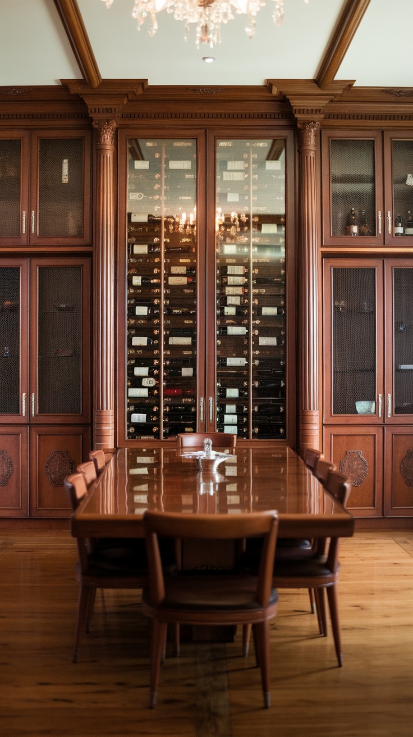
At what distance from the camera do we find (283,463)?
137 inches

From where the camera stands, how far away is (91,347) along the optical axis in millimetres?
4980

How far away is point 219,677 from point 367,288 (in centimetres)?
336

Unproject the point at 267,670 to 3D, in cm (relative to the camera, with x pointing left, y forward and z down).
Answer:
(-22, 227, 109)

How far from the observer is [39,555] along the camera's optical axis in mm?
4266

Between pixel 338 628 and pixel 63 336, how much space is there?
10.6ft

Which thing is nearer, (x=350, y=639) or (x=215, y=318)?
(x=350, y=639)

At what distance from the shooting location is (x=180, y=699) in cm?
240

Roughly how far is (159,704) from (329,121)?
14.1ft

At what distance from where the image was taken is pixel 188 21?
3.05 m

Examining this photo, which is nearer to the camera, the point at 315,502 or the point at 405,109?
the point at 315,502

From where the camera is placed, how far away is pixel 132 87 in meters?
4.73

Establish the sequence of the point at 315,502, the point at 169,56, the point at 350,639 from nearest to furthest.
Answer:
the point at 315,502 → the point at 350,639 → the point at 169,56

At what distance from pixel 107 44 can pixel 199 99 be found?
933 millimetres

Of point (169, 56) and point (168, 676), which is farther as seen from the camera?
point (169, 56)

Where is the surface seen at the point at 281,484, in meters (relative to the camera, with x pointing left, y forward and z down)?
(-0.34, 2.84, 0.52)

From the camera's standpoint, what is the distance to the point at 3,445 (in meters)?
4.98

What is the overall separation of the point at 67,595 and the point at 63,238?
2718 mm

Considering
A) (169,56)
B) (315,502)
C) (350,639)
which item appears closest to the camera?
(315,502)

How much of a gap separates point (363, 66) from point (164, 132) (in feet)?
5.09

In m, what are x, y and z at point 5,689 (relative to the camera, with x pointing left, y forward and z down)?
(0.80, 2.48, 1.27)

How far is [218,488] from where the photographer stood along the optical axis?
2.75m

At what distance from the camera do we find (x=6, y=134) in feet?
16.4
